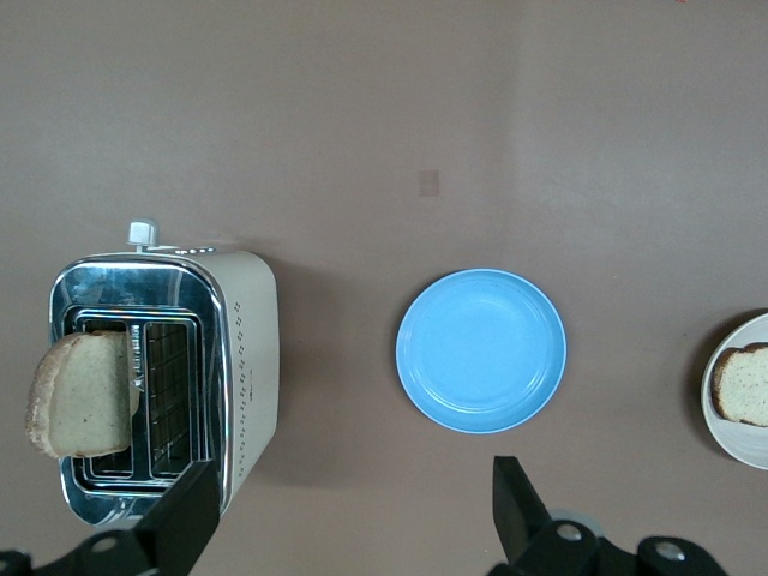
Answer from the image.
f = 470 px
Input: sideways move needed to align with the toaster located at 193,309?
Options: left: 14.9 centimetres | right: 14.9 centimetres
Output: left: 14.9 centimetres
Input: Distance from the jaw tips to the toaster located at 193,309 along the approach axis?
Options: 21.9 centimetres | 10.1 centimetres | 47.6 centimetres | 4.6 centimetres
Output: 21.9 centimetres
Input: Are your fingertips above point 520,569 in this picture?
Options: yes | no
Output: yes
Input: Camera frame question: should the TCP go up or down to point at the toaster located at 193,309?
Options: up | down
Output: up
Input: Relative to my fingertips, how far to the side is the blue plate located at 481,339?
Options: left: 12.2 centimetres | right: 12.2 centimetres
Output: right: 12.2 centimetres
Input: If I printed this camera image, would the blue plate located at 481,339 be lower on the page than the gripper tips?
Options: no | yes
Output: no
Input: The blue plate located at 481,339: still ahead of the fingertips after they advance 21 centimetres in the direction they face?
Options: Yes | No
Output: Yes
